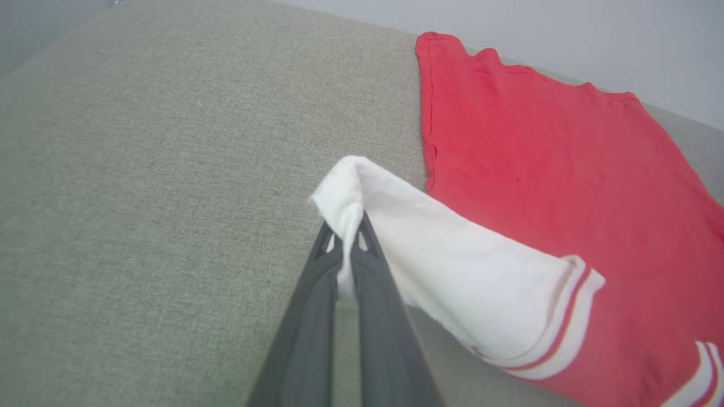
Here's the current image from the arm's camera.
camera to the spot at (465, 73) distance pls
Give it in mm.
325 millimeters or so.
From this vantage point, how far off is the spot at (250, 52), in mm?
It's roughly 278 millimeters from the lens.
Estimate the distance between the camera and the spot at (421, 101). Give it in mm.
About 272 millimeters from the camera.
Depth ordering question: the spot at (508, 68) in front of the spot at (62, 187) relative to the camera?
no
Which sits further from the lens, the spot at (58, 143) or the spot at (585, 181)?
The farther one is the spot at (585, 181).
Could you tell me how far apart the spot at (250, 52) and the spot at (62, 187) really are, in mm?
Just about 195 millimeters.
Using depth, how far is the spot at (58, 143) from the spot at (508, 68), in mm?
The distance is about 460 millimeters.
